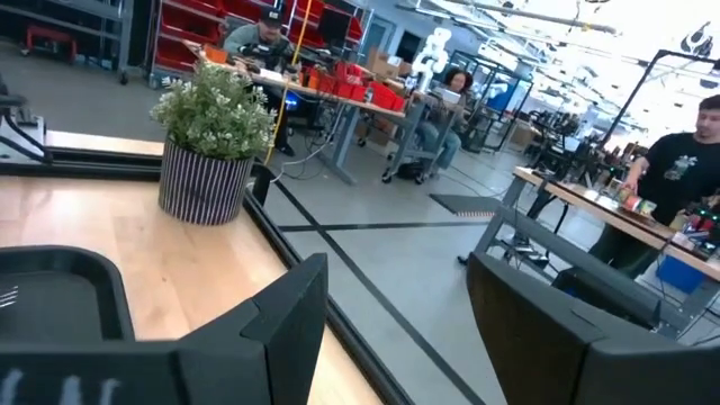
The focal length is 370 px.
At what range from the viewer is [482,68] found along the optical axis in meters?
5.021

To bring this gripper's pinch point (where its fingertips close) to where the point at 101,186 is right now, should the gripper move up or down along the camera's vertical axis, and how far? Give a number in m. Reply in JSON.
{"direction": "up", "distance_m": 0.050}

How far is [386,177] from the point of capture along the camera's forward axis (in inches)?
164.46

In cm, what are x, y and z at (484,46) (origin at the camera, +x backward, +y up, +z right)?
(-504.3, 222.5, 170.6)

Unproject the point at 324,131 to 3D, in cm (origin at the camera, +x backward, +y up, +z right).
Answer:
(-474.0, 97.5, -49.4)

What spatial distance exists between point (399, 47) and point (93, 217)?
5.138 meters

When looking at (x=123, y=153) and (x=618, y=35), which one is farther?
(x=618, y=35)

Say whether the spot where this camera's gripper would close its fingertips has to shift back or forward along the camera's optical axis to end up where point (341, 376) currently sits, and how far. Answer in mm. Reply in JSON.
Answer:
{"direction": "forward", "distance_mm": 297}

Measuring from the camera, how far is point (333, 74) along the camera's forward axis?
3.282 meters

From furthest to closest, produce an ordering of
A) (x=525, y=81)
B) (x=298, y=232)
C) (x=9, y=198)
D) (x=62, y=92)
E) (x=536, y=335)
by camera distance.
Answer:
1. (x=525, y=81)
2. (x=62, y=92)
3. (x=298, y=232)
4. (x=9, y=198)
5. (x=536, y=335)

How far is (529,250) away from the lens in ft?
9.237

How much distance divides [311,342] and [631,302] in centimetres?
233.8

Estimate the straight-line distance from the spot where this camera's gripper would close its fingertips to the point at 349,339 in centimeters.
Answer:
36.4

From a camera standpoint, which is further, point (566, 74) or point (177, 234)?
point (566, 74)

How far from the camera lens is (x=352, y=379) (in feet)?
1.333

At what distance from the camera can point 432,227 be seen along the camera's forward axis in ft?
11.083

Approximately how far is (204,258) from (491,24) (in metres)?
5.569

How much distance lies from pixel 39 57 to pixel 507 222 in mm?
5052

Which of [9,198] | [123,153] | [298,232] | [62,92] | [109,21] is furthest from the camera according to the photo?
[109,21]

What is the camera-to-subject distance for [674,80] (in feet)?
9.964

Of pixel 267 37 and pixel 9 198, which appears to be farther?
pixel 267 37

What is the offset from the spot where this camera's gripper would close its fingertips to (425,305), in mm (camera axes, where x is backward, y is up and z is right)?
(-2119, -595, 380)

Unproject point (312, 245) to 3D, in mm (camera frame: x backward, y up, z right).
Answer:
(-2411, -266, -333)

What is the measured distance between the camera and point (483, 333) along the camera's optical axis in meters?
0.094

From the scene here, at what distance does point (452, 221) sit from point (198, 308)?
11.520 ft

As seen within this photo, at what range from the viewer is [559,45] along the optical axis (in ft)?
15.159

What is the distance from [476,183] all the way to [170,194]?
493.5cm
